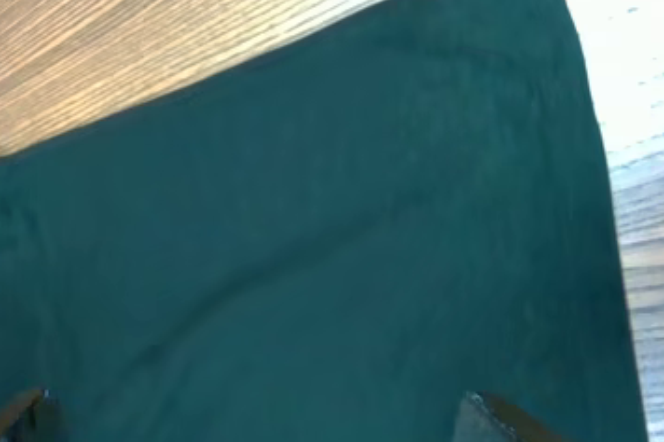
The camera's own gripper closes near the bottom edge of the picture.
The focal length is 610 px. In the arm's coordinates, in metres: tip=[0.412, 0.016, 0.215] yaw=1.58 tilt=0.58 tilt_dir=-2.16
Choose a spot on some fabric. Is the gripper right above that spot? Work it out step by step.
Fabric: at (297, 252)
Spot straight below the gripper: (479, 227)
Offset right in the image ≈ -0.097 m
Offset up in the image ≈ -0.023 m
Image right, in the arm's axes = (cos(yaw), sin(yaw)) = (cos(1.58), sin(1.58)) = (-0.009, 1.000)
Image up, in the arm's axes = (-sin(yaw), cos(yaw)) = (-1.000, -0.009)
Move = offset right × image right + offset up × image up = -0.097 × (-0.009, 1.000) + (-0.023) × (-1.000, -0.009) = (0.024, -0.097) m
Target = tip + move = (0.412, 0.016) + (0.024, -0.097) = (0.436, -0.081) m
Distance to move = √(0.024² + (-0.097)²) = 0.100 m
Lined up (within 0.02 m)? 0.100 ≥ 0.02, so no
